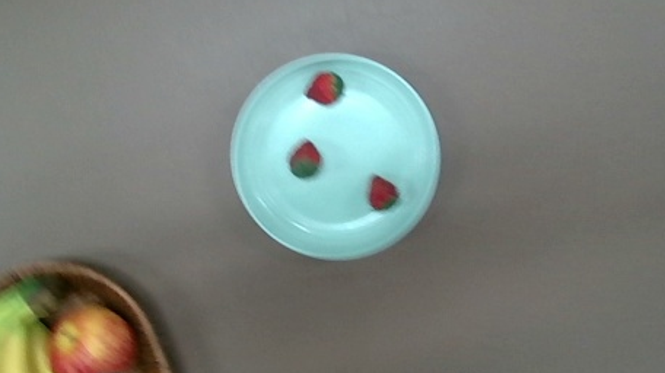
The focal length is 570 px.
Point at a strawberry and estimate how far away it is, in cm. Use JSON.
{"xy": [327, 88], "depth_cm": 54.6}
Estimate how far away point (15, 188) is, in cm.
56.9
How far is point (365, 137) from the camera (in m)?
0.56
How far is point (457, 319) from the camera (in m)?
0.59
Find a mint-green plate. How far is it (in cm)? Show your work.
Position in the image: (378, 128)
Opposite edges: (231, 156), (439, 156)
Apparent span = 439 - 231 = 208 px
Physical span: about 20.0 cm
Distance from the camera = focal length * physical span / apparent span = 570 * 20.0 / 208 = 54.8 cm
